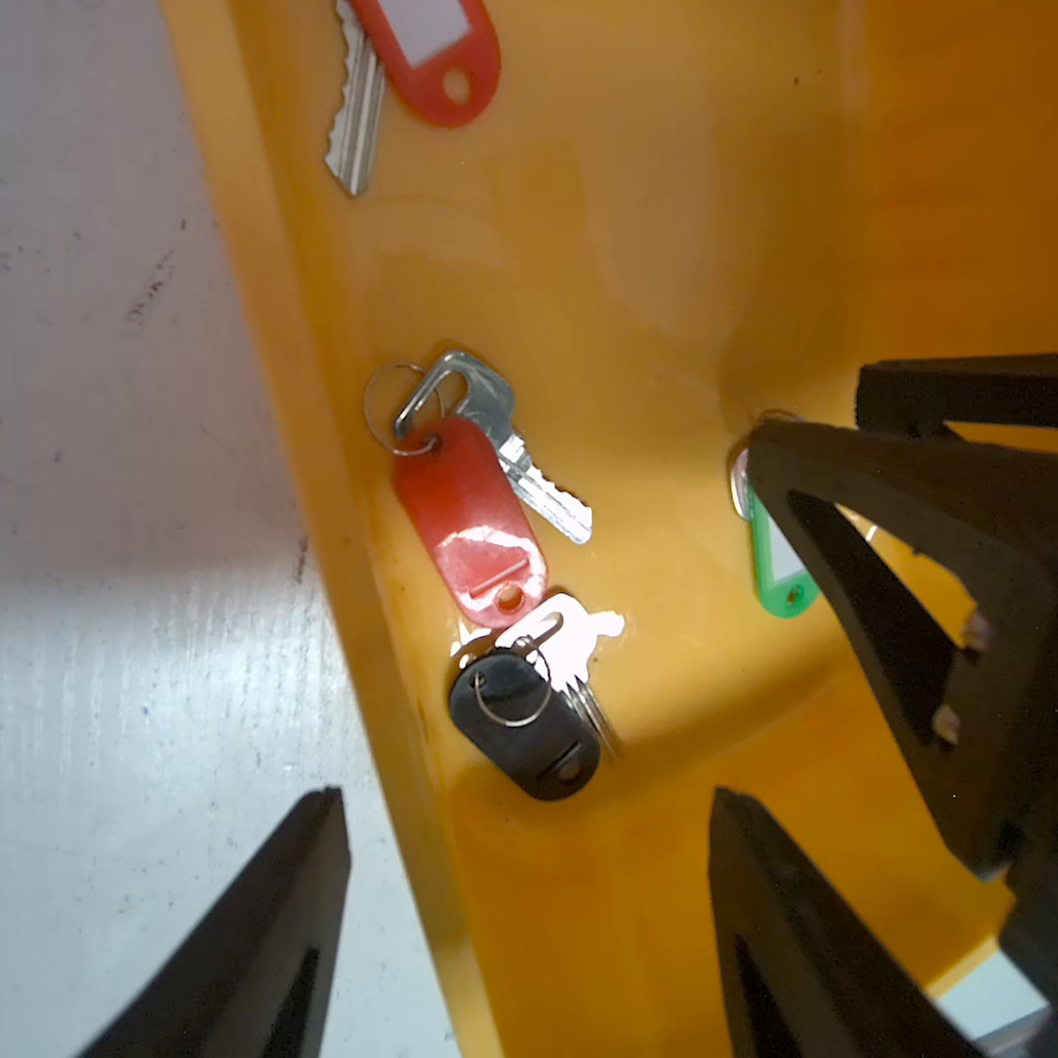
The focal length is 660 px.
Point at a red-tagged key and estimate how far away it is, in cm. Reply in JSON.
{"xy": [457, 497], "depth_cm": 13.7}
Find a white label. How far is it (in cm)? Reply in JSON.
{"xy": [418, 16], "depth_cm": 12.0}
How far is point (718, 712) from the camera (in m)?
0.185
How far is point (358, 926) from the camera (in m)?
0.158
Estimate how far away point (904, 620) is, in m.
0.132
